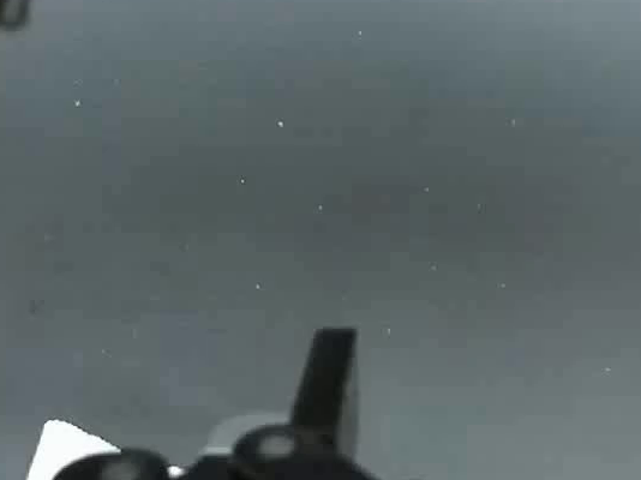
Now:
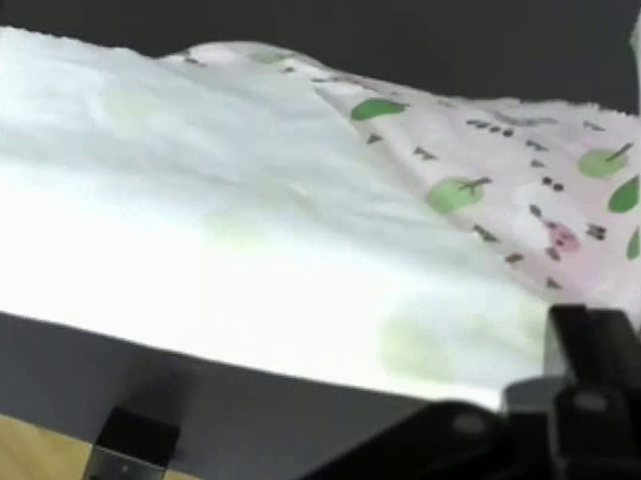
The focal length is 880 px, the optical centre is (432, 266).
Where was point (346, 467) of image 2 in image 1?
on the gripper
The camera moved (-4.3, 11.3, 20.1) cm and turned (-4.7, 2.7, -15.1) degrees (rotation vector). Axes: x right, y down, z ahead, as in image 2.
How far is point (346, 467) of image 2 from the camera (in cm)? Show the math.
Same point in image 1: it moves with the camera, so can't triangulate
Depth by eye ≈ 10.9 cm
